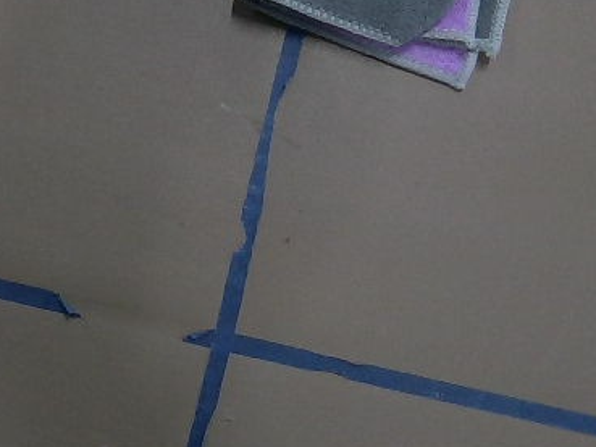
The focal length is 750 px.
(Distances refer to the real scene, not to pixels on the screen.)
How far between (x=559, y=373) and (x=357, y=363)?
0.343 ft

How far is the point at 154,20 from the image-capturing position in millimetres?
385

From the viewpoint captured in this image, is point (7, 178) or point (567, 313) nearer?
point (7, 178)

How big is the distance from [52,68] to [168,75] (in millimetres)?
61

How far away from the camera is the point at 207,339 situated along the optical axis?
0.379 metres

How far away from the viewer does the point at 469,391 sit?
39.6 cm

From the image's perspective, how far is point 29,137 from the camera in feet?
1.222

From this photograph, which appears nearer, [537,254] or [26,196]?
[26,196]

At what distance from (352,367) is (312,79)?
5.92 inches

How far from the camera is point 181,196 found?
381 mm

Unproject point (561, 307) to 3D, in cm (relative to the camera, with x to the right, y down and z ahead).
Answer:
(13.6, 4.3, 40.5)

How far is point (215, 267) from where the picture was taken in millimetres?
382

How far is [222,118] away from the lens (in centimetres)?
38.6

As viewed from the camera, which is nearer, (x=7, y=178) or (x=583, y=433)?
(x=7, y=178)

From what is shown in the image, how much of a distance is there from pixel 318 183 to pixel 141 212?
9.3 centimetres

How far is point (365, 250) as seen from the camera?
0.393 meters

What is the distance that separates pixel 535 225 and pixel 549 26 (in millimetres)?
108

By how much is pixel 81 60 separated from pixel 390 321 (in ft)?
0.688

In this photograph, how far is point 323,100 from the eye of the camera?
394mm

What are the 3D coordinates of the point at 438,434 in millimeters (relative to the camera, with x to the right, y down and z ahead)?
(70, 107, 392)

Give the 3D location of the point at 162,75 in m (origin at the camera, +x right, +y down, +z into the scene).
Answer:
(-0.071, -0.078, 0.383)
